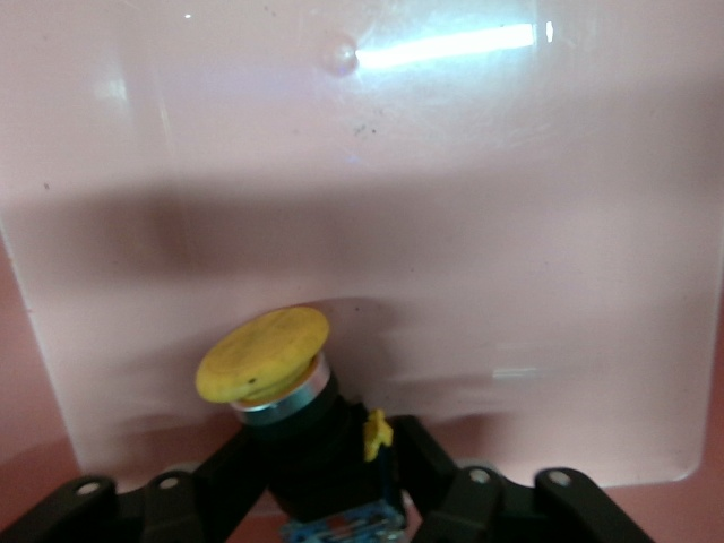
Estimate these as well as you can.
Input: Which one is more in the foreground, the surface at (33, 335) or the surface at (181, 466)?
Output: the surface at (181, 466)
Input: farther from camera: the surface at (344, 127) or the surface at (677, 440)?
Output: the surface at (677, 440)
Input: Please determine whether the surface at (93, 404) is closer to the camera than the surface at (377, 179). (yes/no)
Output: no
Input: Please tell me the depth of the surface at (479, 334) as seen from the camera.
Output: 5.4in
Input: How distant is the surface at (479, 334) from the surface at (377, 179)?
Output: 2.3in
